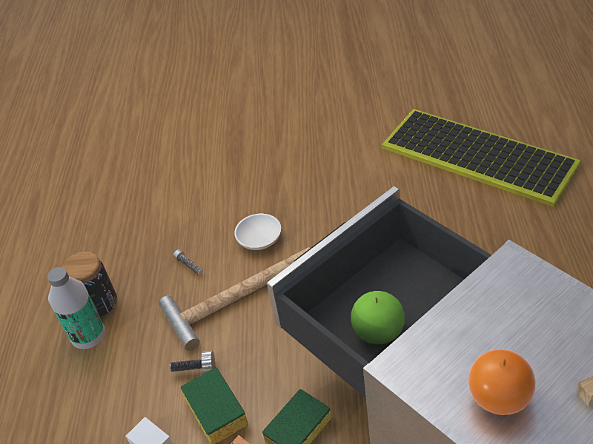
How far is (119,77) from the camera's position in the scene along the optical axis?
185.2 cm

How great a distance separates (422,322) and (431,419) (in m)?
0.137

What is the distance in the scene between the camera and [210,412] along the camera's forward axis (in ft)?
3.713

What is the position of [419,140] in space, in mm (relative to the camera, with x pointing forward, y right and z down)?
(1537, 245, -164)

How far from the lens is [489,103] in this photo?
1.620 metres

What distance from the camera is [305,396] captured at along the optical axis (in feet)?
3.749

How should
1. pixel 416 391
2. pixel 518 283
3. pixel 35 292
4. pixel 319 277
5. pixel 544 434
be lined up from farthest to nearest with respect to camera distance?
1. pixel 35 292
2. pixel 319 277
3. pixel 518 283
4. pixel 416 391
5. pixel 544 434

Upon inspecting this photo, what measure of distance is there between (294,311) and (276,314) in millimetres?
64

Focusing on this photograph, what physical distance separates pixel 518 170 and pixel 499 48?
43.3 centimetres

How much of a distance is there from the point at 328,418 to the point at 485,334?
30.5 centimetres

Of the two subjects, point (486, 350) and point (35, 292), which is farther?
point (35, 292)

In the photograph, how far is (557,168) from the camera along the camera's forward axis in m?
1.438

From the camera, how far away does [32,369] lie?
1.271 meters

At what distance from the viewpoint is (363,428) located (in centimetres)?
112.7

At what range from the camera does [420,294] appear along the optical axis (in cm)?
113.5

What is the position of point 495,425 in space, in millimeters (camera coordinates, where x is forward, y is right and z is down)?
(860, 223, 229)

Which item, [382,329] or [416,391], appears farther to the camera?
[382,329]
